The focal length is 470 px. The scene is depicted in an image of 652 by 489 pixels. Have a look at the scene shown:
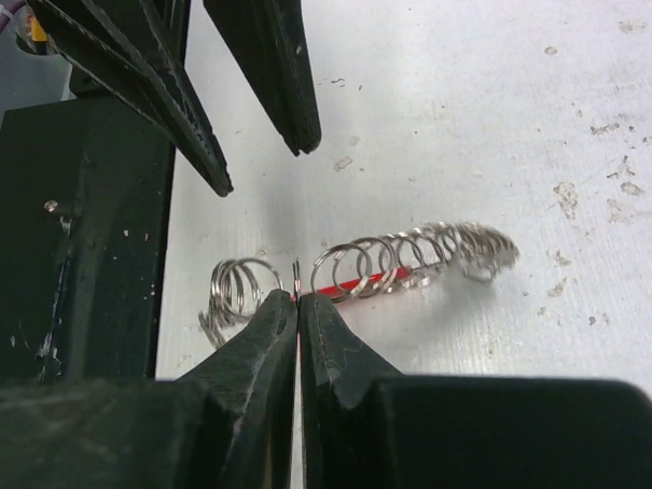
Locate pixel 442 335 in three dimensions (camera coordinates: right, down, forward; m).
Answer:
(0.058, 0.045, 0.235)

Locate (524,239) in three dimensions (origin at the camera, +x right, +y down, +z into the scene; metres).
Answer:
(0.103, -0.003, 0.247)

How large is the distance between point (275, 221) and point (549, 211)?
0.488 feet

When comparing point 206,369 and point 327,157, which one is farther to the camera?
point 327,157

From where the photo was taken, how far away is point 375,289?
24.7 cm

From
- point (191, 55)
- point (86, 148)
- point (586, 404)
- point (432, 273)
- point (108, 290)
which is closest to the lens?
point (586, 404)

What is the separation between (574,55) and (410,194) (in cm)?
13.5

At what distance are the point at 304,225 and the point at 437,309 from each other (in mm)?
86

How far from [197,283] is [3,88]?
0.786 feet

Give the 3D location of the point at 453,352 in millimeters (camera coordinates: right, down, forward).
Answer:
(62, 53, 231)

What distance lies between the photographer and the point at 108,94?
0.327 meters

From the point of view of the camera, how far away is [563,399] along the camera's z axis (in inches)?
1.35

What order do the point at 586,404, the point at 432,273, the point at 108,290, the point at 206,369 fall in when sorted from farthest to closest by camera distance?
the point at 108,290
the point at 432,273
the point at 206,369
the point at 586,404

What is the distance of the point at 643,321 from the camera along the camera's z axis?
0.224 meters

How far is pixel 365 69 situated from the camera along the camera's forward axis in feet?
0.998

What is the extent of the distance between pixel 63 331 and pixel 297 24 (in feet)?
0.740

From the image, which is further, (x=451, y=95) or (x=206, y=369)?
(x=451, y=95)

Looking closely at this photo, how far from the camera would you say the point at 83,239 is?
0.933 ft

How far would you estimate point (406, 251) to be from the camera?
0.833 ft

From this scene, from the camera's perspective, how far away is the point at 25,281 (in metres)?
0.279

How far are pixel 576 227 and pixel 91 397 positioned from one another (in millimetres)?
259

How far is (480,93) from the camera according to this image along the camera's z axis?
0.285m

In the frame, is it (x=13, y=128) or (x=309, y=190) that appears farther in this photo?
(x=13, y=128)
